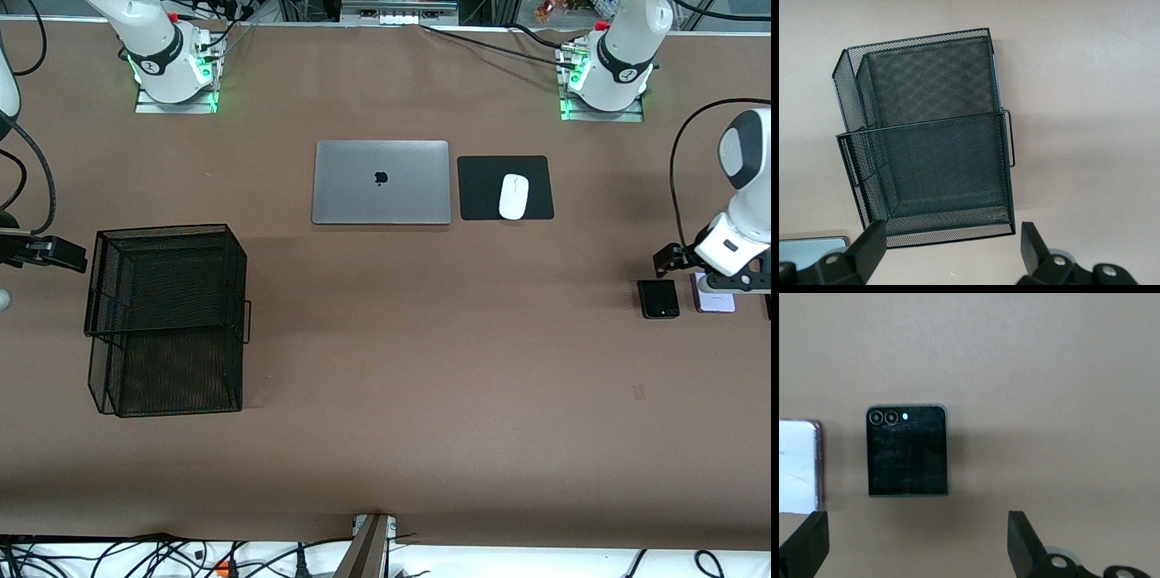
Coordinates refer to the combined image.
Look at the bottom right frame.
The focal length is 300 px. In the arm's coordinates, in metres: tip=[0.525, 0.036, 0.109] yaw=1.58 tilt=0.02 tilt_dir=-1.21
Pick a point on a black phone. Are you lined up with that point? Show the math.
Black phone: at (907, 450)
Where the gripper would land: (928, 462)
Offset right in the picture ~ -0.018 m
Offset up in the picture ~ 0.011 m
Picture right, in the arm's axes = (cos(yaw), sin(yaw)) = (cos(1.58), sin(1.58)) = (-0.009, 1.000)
Picture up, in the arm's axes = (-sin(yaw), cos(yaw)) = (-1.000, -0.009)
Move = offset right * picture right + offset up * picture up = -0.018 * (-0.009, 1.000) + 0.011 * (-1.000, -0.009) = (-0.011, -0.018) m
New position = tip + move = (0.525, 0.036) + (-0.011, -0.018) = (0.514, 0.018) m
Length of the move = sqrt((-0.011)**2 + (-0.018)**2) = 0.021 m
Lined up (within 0.02 m)? 0.021 >= 0.02, so no
